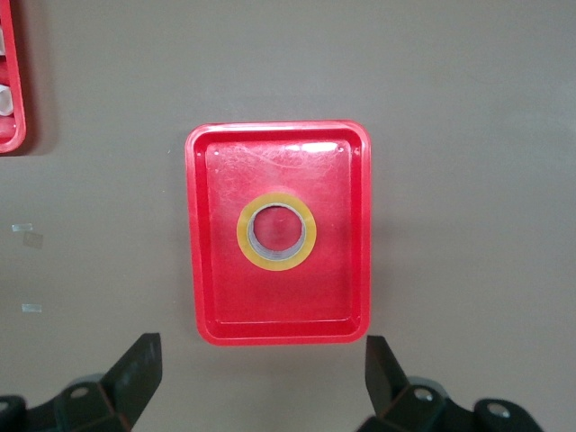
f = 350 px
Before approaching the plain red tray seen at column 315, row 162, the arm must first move two inches to the right and four inches up.
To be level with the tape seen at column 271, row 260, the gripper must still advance thirteen inches.
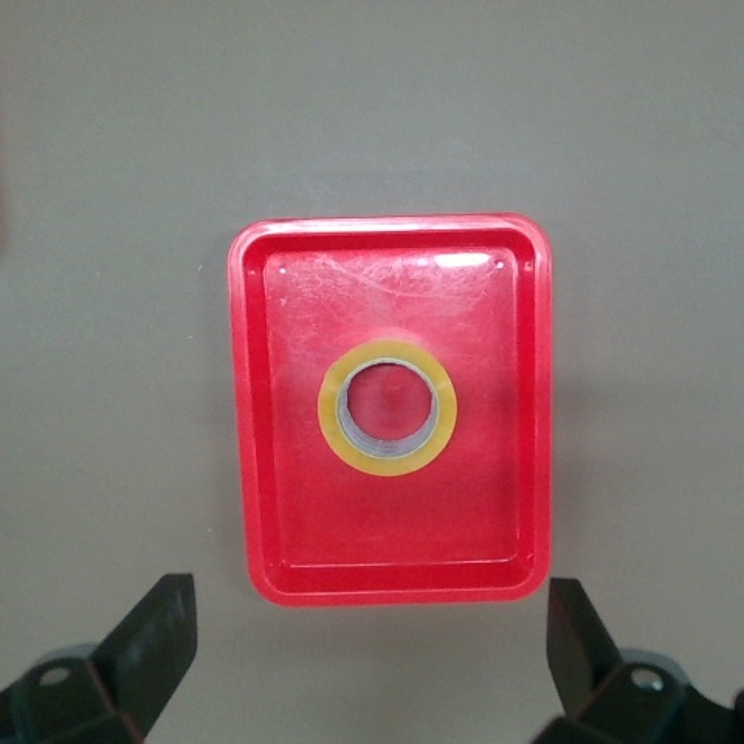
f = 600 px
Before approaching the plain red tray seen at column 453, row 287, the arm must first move two inches to the right and four inches up.
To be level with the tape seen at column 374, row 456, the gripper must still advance thirteen inches.
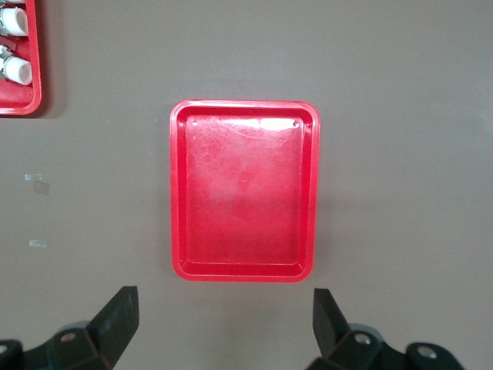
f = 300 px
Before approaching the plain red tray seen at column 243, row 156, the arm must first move zero inches to the right and three inches up.
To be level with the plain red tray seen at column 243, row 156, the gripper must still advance sixteen inches.
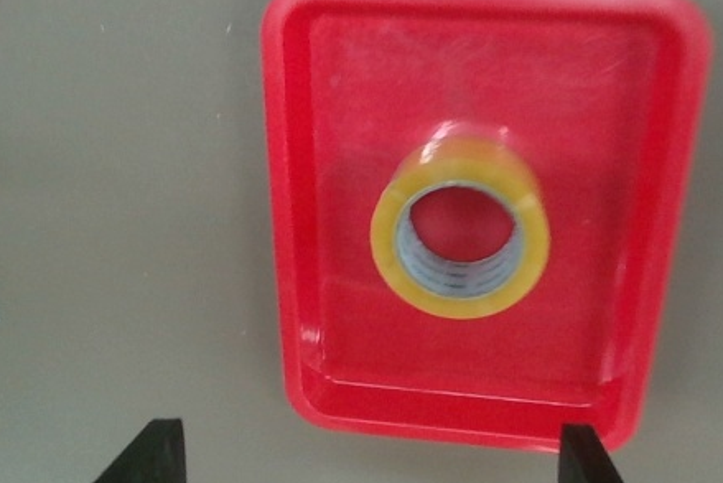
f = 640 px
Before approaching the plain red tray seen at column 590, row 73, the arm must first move five inches to the right and five inches up.
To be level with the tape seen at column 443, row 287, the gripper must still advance ten inches.
